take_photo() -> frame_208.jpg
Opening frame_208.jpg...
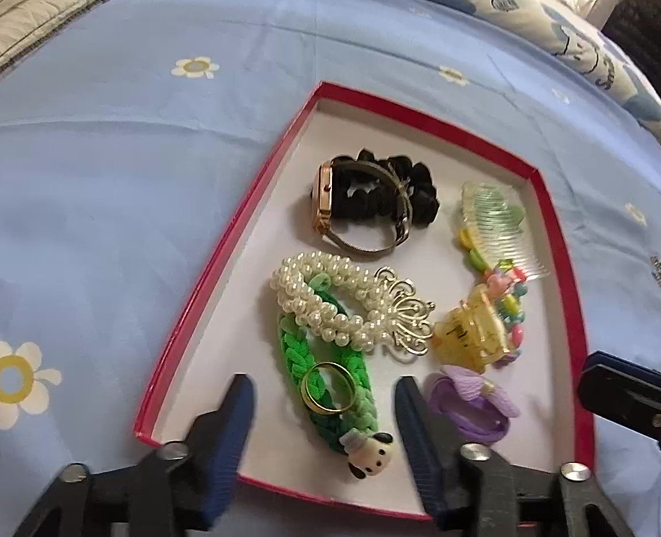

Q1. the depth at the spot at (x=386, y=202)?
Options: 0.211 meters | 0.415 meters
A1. 0.211 meters

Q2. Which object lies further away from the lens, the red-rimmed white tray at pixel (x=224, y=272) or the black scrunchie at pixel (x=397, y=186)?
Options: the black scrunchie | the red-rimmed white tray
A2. the black scrunchie

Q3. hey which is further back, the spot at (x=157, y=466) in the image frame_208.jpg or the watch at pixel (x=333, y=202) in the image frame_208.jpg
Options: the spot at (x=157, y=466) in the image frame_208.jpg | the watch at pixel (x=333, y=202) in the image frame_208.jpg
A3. the watch at pixel (x=333, y=202) in the image frame_208.jpg

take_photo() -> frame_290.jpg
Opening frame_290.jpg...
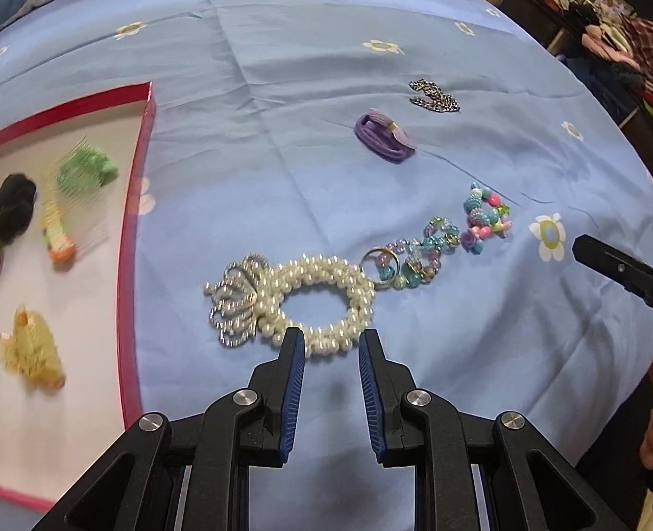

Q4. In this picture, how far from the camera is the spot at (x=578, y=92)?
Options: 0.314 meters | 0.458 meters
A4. 0.458 meters

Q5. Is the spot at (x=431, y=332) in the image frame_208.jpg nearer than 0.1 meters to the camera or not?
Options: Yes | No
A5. No

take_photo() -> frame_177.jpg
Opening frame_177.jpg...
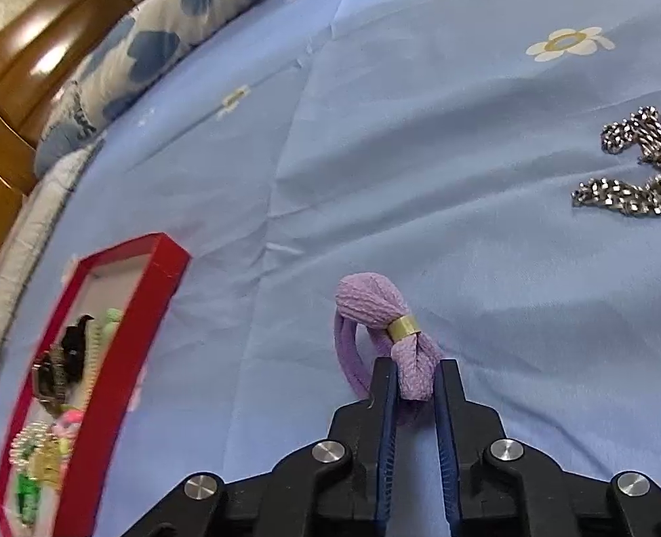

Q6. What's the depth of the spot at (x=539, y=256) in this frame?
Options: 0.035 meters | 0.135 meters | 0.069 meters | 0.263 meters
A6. 0.135 meters

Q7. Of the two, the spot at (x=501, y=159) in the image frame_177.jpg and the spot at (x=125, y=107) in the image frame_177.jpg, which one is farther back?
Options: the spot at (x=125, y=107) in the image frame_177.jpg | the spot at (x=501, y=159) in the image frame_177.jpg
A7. the spot at (x=125, y=107) in the image frame_177.jpg

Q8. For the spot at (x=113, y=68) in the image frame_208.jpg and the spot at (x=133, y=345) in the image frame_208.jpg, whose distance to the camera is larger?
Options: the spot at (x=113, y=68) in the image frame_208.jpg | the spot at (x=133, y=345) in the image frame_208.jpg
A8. the spot at (x=113, y=68) in the image frame_208.jpg

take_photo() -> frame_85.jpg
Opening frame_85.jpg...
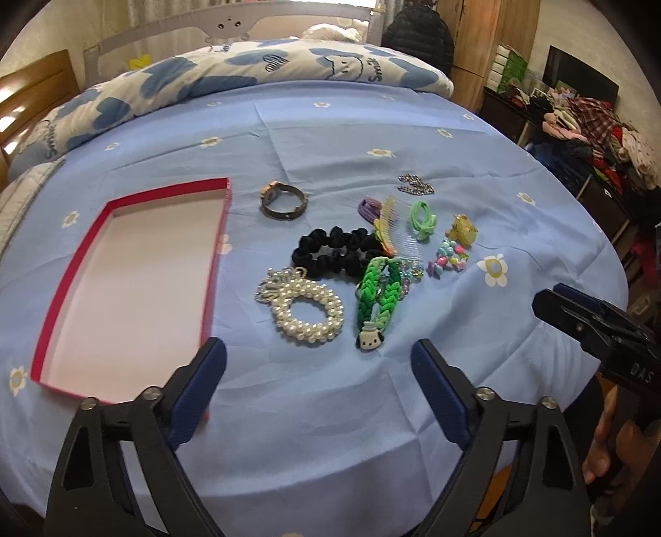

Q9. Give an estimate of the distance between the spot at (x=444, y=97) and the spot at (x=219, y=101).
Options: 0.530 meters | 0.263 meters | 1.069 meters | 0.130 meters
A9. 1.069 meters

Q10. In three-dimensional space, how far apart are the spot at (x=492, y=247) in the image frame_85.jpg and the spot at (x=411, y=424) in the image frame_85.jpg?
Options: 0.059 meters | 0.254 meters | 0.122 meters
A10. 0.254 meters

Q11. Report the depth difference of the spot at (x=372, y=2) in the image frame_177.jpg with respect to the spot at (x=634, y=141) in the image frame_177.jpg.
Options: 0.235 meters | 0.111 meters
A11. 0.235 meters

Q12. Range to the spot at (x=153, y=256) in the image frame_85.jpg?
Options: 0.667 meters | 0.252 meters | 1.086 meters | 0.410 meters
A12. 0.252 meters

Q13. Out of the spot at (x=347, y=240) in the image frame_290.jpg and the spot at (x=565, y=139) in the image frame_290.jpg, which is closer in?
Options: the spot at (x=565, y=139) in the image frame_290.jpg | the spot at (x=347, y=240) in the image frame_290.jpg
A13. the spot at (x=347, y=240) in the image frame_290.jpg

